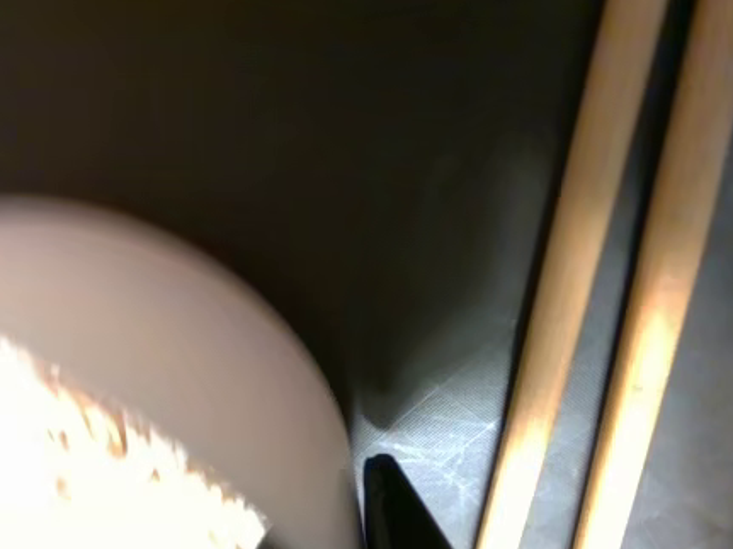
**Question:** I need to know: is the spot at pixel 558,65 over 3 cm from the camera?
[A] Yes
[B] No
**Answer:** A

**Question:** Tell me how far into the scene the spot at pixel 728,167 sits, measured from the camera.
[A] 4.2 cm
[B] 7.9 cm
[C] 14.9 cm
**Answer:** B

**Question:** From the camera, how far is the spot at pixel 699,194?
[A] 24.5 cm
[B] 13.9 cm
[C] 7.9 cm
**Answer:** C

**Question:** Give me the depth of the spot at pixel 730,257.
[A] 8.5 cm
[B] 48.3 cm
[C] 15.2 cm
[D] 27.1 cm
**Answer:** A

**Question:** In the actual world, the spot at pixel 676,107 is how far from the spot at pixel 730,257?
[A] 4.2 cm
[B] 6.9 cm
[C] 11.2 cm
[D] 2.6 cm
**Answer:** D

